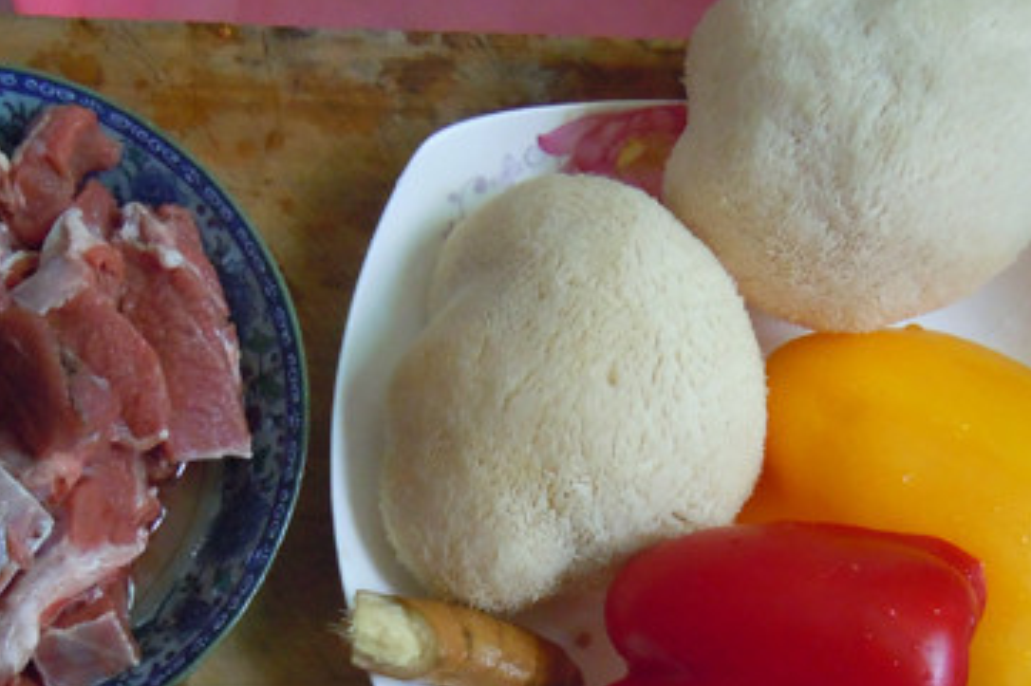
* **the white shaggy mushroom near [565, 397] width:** 8.2cm
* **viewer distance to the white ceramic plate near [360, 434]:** 43.4cm
